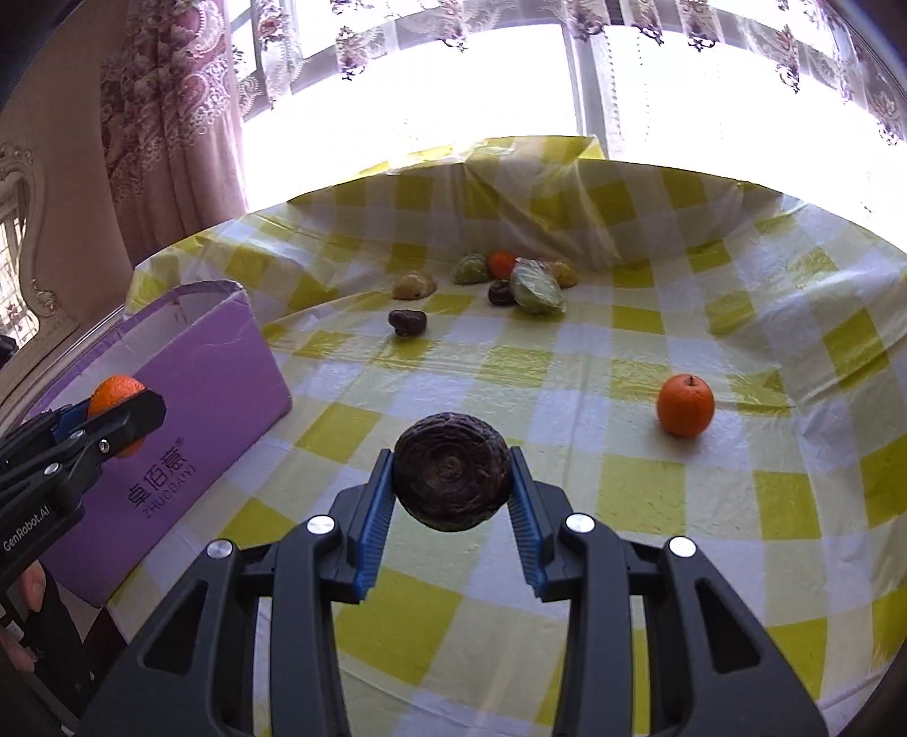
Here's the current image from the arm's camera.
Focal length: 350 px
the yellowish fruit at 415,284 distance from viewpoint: 45.5 cm.
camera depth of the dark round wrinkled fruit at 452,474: 10.4 cm.
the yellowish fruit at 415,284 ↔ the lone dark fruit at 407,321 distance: 11.2 cm.
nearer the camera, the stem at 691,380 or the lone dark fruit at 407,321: The stem.
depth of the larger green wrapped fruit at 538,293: 34.8 cm.
